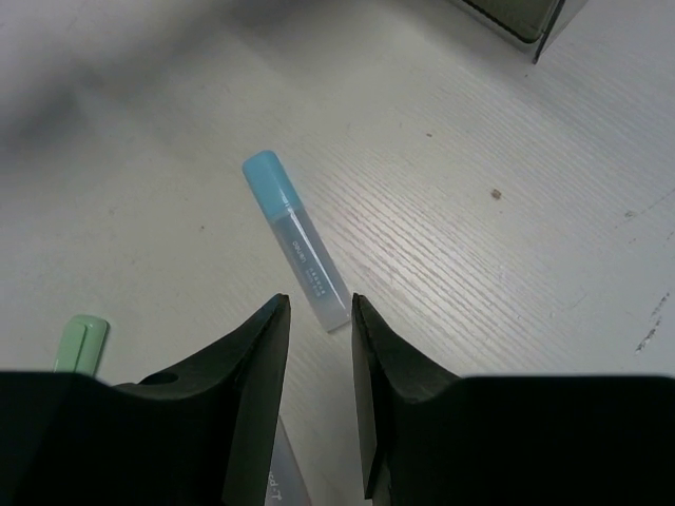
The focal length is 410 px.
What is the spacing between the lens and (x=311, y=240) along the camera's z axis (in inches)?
9.97

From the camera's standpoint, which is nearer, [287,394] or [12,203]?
[287,394]

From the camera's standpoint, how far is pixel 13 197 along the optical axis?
0.303 metres

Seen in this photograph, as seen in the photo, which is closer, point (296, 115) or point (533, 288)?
point (533, 288)

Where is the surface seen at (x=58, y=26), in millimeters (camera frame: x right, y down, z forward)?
(-221, -184, 324)

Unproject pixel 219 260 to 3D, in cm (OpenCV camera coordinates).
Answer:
(-7.6, 0.1, 26.7)

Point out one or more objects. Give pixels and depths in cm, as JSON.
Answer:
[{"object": "marker", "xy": [82, 344], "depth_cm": 25.9}, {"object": "light blue pen", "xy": [295, 240], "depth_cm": 25.3}]

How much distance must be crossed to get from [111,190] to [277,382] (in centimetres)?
23.1

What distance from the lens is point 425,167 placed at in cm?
25.6

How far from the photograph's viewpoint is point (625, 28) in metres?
0.250

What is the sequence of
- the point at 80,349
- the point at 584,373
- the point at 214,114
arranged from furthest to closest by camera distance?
the point at 214,114 > the point at 80,349 > the point at 584,373

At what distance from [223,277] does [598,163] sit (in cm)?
23.7

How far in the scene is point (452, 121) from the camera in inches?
10.15

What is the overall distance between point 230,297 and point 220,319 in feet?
0.049

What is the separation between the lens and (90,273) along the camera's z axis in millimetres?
281

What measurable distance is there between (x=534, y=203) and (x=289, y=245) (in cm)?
14.8

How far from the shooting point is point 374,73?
0.272m

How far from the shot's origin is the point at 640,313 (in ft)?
0.728
